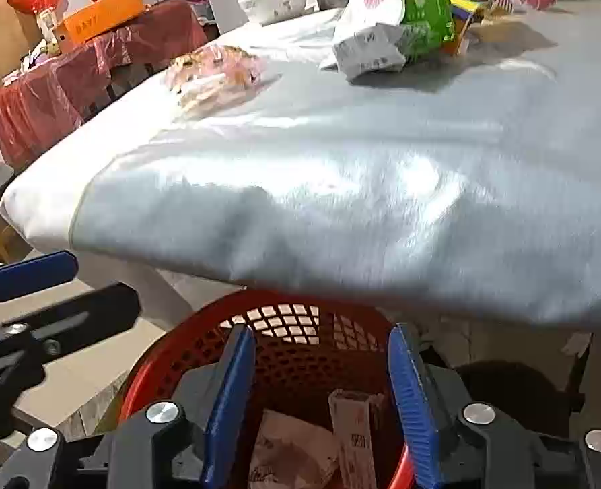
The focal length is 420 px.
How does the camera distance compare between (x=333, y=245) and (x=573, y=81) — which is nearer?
(x=333, y=245)

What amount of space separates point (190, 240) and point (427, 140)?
0.136 m

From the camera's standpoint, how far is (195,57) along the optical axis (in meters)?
0.326

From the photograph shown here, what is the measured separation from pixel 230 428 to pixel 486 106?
224 mm

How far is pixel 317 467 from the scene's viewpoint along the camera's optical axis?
1.112ft

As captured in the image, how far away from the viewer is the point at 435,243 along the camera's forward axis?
15.8cm

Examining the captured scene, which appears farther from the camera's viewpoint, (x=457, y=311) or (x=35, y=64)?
(x=35, y=64)

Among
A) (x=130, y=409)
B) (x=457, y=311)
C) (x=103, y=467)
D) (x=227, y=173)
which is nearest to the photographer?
(x=103, y=467)

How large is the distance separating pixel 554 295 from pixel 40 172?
1.436 ft

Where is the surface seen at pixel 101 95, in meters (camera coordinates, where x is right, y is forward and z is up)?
(-0.858, 1.545, 0.624)

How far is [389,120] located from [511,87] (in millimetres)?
92

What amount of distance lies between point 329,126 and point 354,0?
16.8 cm

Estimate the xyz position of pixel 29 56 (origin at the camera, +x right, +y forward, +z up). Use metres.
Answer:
(-1.421, 1.643, 0.951)

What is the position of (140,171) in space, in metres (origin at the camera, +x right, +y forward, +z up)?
(-0.109, 0.265, 0.049)

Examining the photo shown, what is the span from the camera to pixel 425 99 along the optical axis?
0.248 meters

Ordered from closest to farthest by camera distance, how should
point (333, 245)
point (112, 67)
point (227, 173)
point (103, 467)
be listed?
point (103, 467)
point (333, 245)
point (227, 173)
point (112, 67)

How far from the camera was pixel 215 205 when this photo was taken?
0.216m

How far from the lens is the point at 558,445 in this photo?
0.063 metres

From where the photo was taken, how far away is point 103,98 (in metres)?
1.571

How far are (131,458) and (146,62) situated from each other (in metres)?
1.964

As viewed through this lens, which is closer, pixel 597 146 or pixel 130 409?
pixel 597 146

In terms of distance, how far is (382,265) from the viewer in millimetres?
167

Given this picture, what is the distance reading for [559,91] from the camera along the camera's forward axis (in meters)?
0.216
